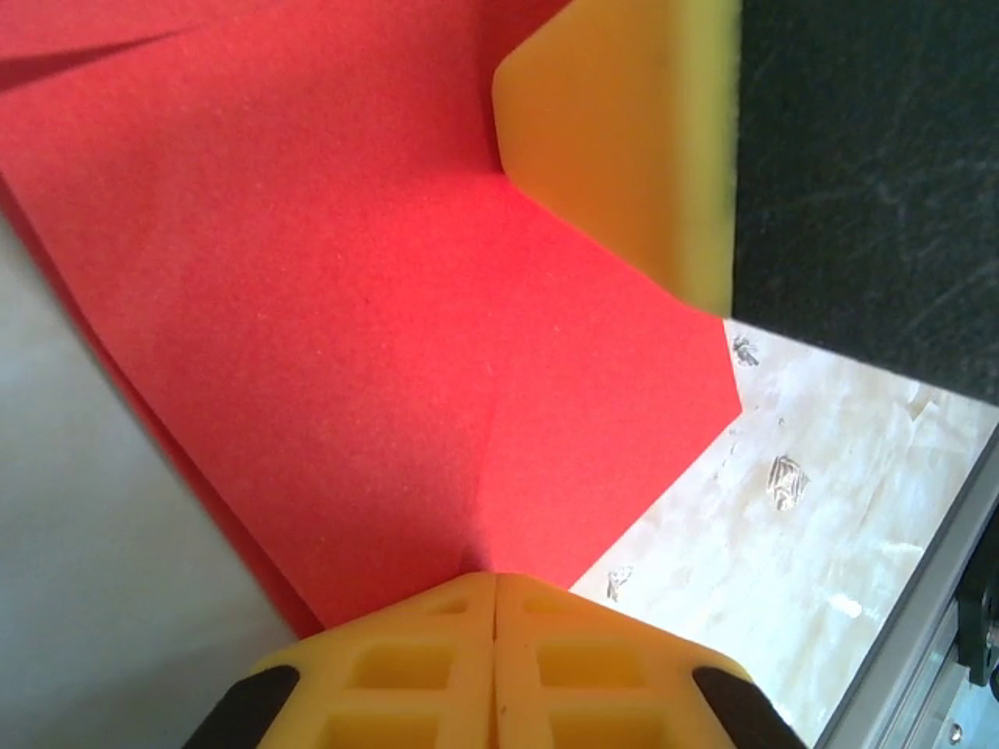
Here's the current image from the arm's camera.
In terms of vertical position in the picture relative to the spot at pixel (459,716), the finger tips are further up.
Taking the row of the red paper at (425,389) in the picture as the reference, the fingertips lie below it.
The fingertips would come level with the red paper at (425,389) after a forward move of 6 mm.
